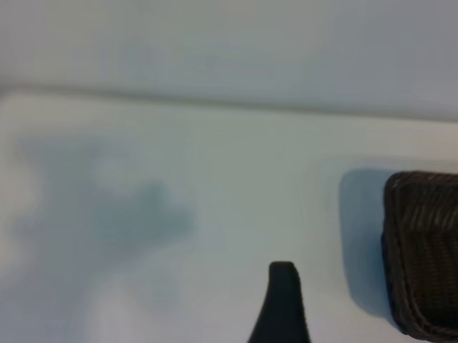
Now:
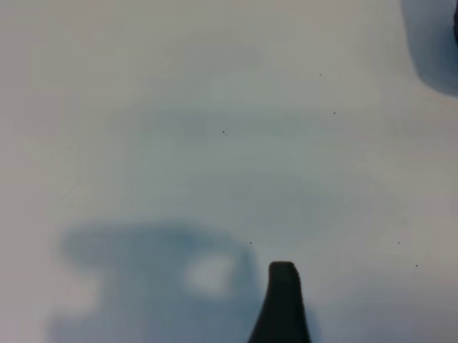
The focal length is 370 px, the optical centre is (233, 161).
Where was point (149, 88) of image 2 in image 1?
[128, 312]
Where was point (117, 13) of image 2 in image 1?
[101, 221]
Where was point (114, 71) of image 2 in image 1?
[98, 291]
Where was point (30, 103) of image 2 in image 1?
[23, 328]
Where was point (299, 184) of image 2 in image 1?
out of view
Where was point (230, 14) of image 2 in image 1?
[201, 226]
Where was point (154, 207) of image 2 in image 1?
out of view
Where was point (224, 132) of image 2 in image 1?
out of view
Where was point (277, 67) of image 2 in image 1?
[237, 289]
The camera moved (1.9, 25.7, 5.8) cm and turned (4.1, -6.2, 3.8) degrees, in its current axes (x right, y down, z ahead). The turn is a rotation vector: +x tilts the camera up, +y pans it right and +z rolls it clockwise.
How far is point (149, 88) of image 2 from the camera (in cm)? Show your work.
Same point in image 1: (128, 312)
Lens distortion: small
With the camera's turn undone = (128, 312) rotated by (-4.1, 6.2, -3.8) degrees = (179, 345)
Shift in y = 345 - 88 = 257 px
Pixels from centre = 345 - 161 = 184 px
Depth = (focal length * move down - pixels from centre * move ahead) / shift = (370 * 25.7 - 184 * 5.8) / 257 = (9509 - 1067.2) / 257 = 8441.8 / 257 = 32.8 cm
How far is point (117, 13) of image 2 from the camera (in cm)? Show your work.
Same point in image 1: (101, 221)
Lens distortion: small
With the camera's turn undone = (101, 221) rotated by (-4.1, 6.2, -3.8) degrees = (148, 253)
Shift in y = 253 - 13 = 240 px
Pixels from centre = 253 - 161 = 92 px
Depth = (focal length * move down - pixels from centre * move ahead) / shift = (370 * 25.7 - 92 * 5.8) / 240 = (9509 - 533.6) / 240 = 8975.4 / 240 = 37.4 cm
